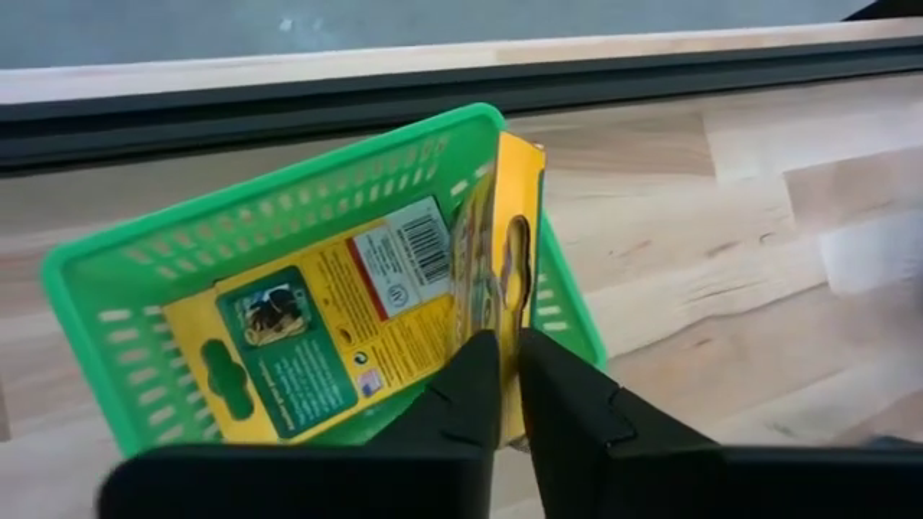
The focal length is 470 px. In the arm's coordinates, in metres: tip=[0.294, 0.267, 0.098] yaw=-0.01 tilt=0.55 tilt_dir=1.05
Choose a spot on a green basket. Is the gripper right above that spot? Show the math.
Green basket: pixel (103, 274)
Where the gripper would land: (430, 335)
Error right in the picture: about -0.106 m
Error up in the picture: about 0.020 m
Picture right, in the arm's axes = (cos(yaw), sin(yaw)) = (cos(-0.01), sin(-0.01)) = (1.000, -0.010)
Picture up, in the arm's axes = (-sin(yaw), cos(yaw)) = (0.010, 1.000)
Move = error right * picture right + error up * picture up = -0.106 * (1.000, -0.010) + 0.020 * (0.010, 1.000) = (-0.106, 0.021) m
New position = tip + move = (0.294, 0.267) + (-0.106, 0.021) = (0.188, 0.288) m
Distance to move = sqrt((-0.106)^2 + 0.021^2) = 0.108 m
Lined up (within 0.02 m)? 0.108 >= 0.02, so no
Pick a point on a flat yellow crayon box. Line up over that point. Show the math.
Flat yellow crayon box: pixel (498, 274)
Where the gripper would land: (430, 335)
Error right in the picture: about -0.007 m, after correcting for the viewing angle (in raw pixels, the point is right of the landing spot)
Error up in the picture: about 0.015 m
Picture right, in the arm's axes = (cos(yaw), sin(yaw)) = (cos(-0.01), sin(-0.01)) = (1.000, -0.010)
Picture up, in the arm's axes = (-sin(yaw), cos(yaw)) = (0.010, 1.000)
Move = error right * picture right + error up * picture up = -0.007 * (1.000, -0.010) + 0.015 * (0.010, 1.000) = (-0.007, 0.015) m
New position = tip + move = (0.294, 0.267) + (-0.007, 0.015) = (0.287, 0.282) m
Distance to move = sqrt((-0.007)^2 + 0.015^2) = 0.017 m
Already lined up (within 0.02 m)? 0.017 < 0.02, so yes
